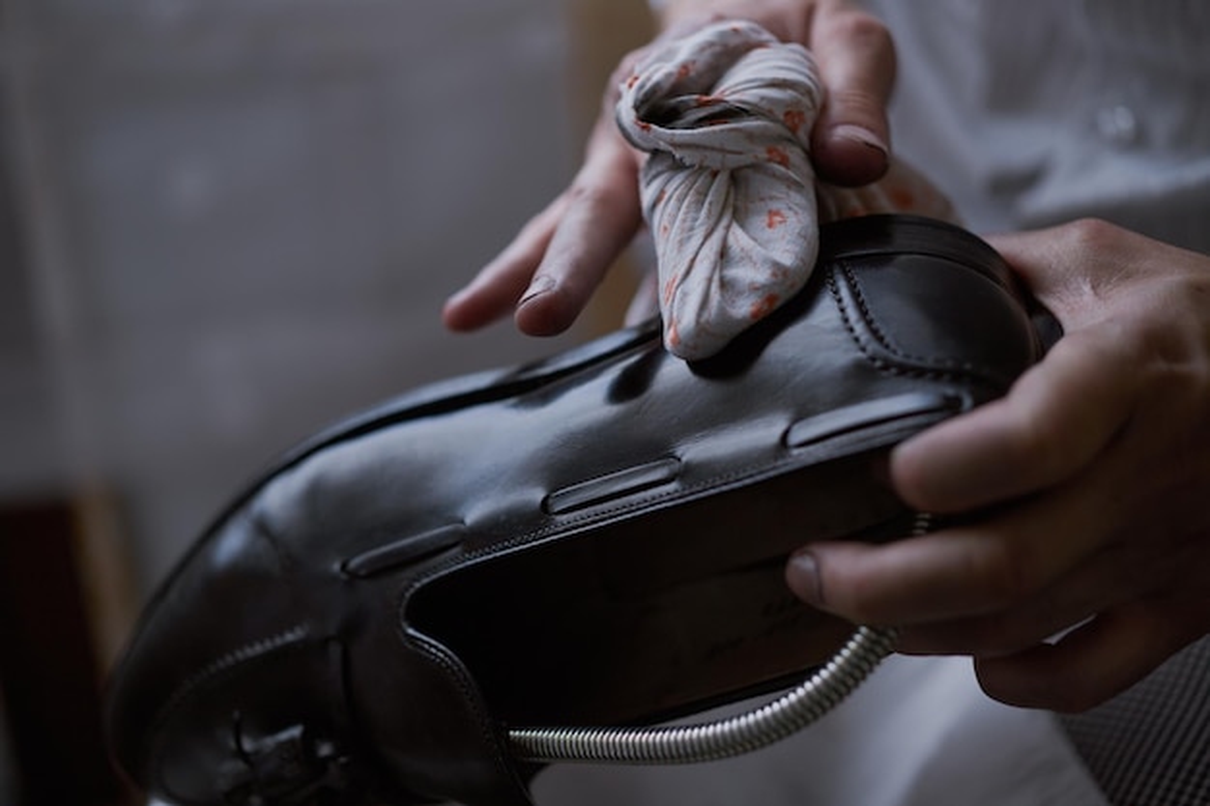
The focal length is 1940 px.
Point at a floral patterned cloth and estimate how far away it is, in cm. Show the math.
Location: (737, 180)
Opposite edges: (725, 22), (749, 323)
Apparent size = √((749 − 725)² + (323 − 22)²) = 302 px
True size ≈ 7.5 cm
Depth = focal length × true size ÷ apparent size = 1940 × 7.5 ÷ 302 = 48.2 cm
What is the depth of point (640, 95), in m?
0.488
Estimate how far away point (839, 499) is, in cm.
44.2
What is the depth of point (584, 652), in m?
0.502
